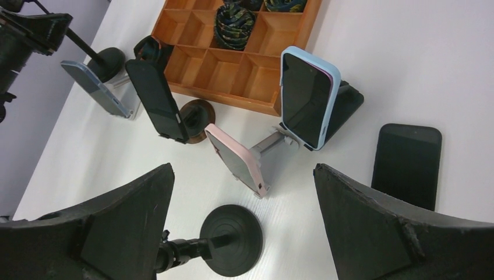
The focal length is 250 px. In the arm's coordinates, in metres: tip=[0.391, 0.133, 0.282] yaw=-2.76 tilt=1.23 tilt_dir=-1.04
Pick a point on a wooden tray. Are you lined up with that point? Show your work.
Wooden tray: at (215, 74)
Going straight down, the gripper lands at: (311, 201)
Offset right in the image ≈ -0.172 m
Offset up in the image ≈ 0.259 m
Image right, in the arm's axes = (cos(yaw), sin(yaw)) = (cos(-2.76), sin(-2.76)) = (-0.928, -0.372)
Image up, in the arm's axes = (-sin(yaw), cos(yaw)) = (0.372, -0.928)
Move = offset right × image right + offset up × image up = -0.172 × (-0.928, -0.372) + 0.259 × (0.372, -0.928) = (0.256, -0.176) m
Target = tip + move = (0.391, 0.133) + (0.256, -0.176) = (0.647, -0.043) m
Distance to move = √(0.256² + (-0.176)²) = 0.311 m
Lined up (within 0.02 m)? 0.311 ≥ 0.02, so no
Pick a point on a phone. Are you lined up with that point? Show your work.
Phone: at (405, 175)
Going straight down, the gripper lands at: (311, 201)
Offset right in the image ≈ 0.130 m
Offset up in the image ≈ 0.030 m
Image right, in the arm's axes = (cos(yaw), sin(yaw)) = (cos(-2.76), sin(-2.76)) = (-0.928, -0.372)
Image up, in the arm's axes = (-sin(yaw), cos(yaw)) = (0.372, -0.928)
Move = offset right × image right + offset up × image up = 0.130 × (-0.928, -0.372) + 0.030 × (0.372, -0.928) = (-0.109, -0.076) m
Target = tip + move = (0.391, 0.133) + (-0.109, -0.076) = (0.282, 0.057) m
Distance to move = √((-0.109)² + (-0.076)²) = 0.133 m
Lined up (within 0.02 m)? 0.133 ≥ 0.02, so no
